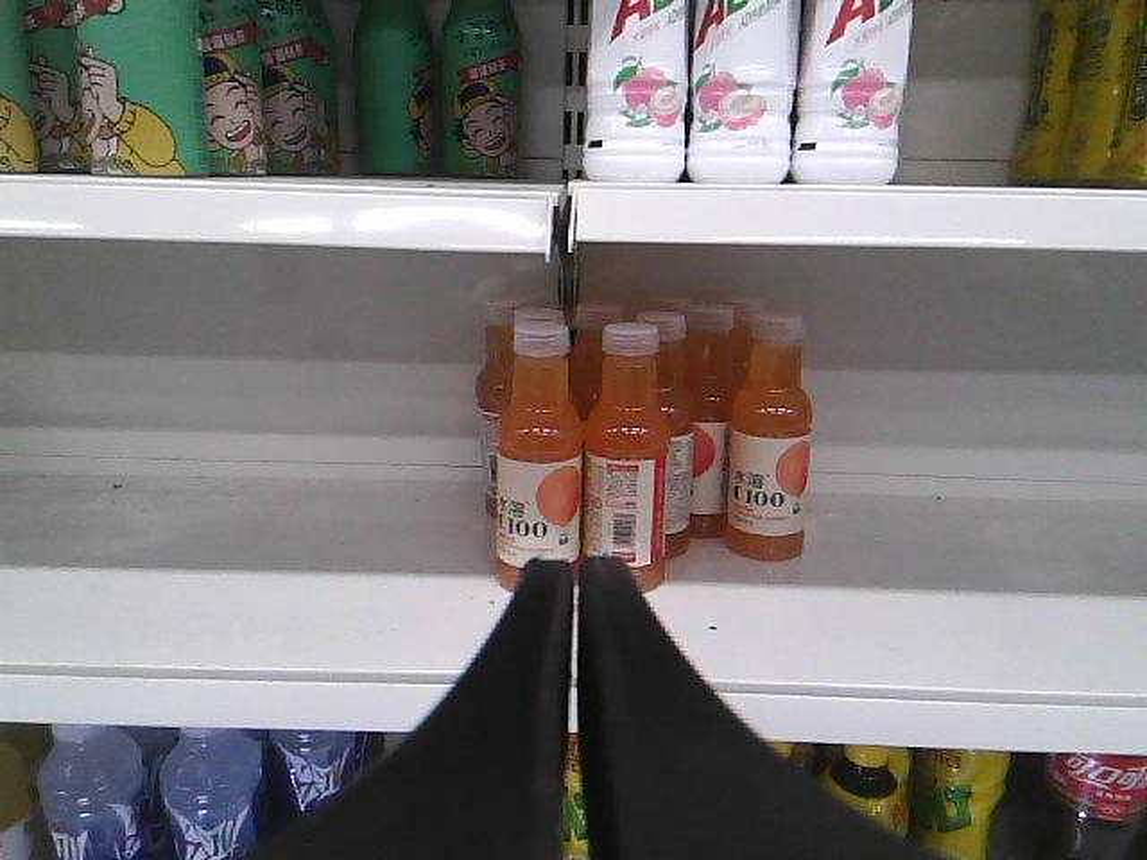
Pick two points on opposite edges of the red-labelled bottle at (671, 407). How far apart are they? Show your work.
Real size ≈ 19.6 cm
Edge pixels: (661, 312), (688, 548)
Size in the image = √((688 - 661)² + (548 - 312)²) = 238 px
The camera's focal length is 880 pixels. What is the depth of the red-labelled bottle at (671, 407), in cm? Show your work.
Distance from the camera = focal length · real size / size in the image = 880 · 19.6 / 238 = 72.5 cm
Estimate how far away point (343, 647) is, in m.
0.578
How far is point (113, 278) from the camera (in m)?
0.834
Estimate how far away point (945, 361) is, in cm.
83.2
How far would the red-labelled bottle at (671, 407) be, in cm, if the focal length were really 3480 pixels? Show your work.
Distance from the camera = focal length · real size / size in the image = 3480 · 19.6 / 238 = 286.6 cm
